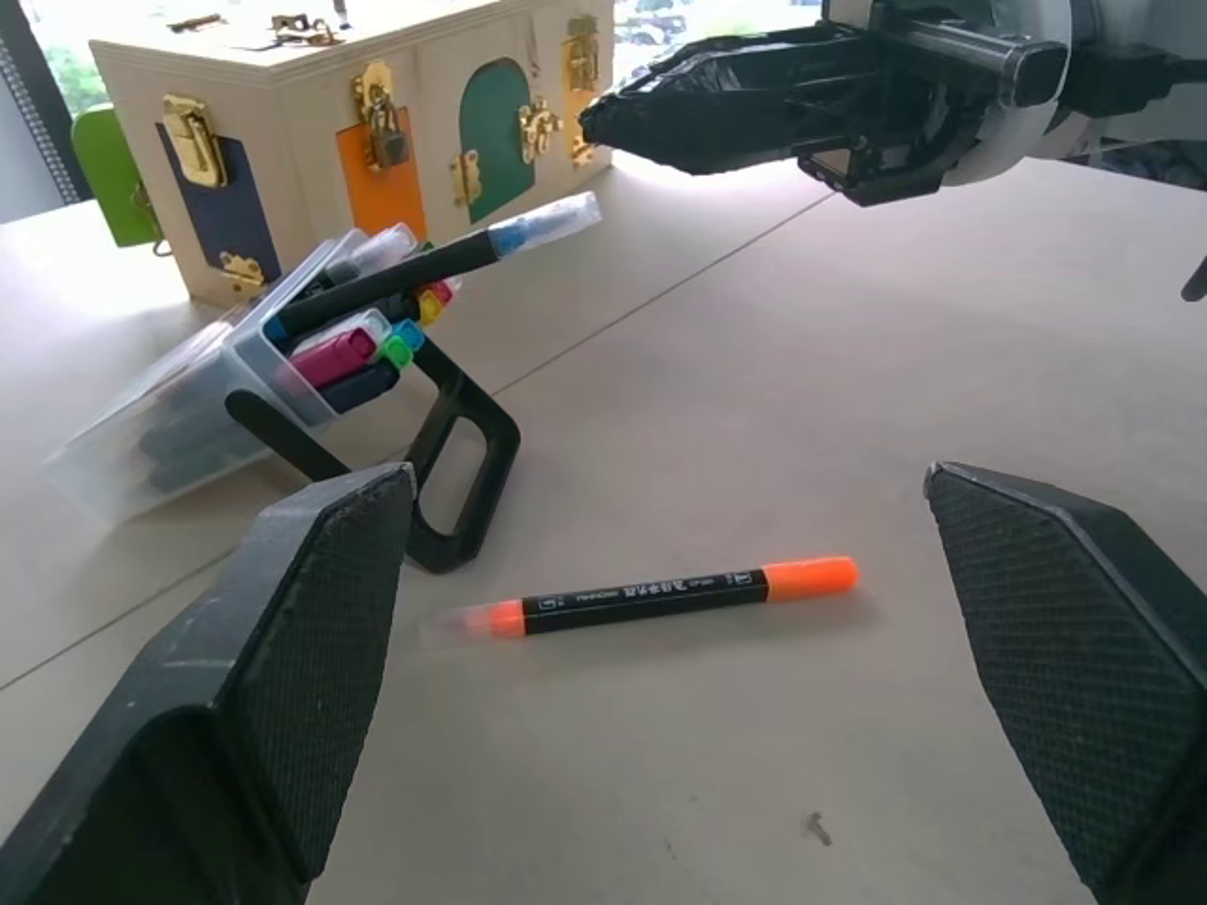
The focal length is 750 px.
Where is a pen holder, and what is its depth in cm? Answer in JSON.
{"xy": [438, 551], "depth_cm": 24.9}
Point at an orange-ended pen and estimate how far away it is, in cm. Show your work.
Location: (798, 579)
Edges: (444, 628), (857, 571)
Size in the image = sqrt((857 - 444)**2 + (628 - 571)**2) = 417 px
Actual size ~ 13.5 cm
Distance from the camera = focal length * actual size / size in the image = 750 * 13.5 / 417 = 24.3 cm
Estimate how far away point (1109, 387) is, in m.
0.332
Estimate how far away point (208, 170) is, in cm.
33.6
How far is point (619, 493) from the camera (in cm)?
28.6
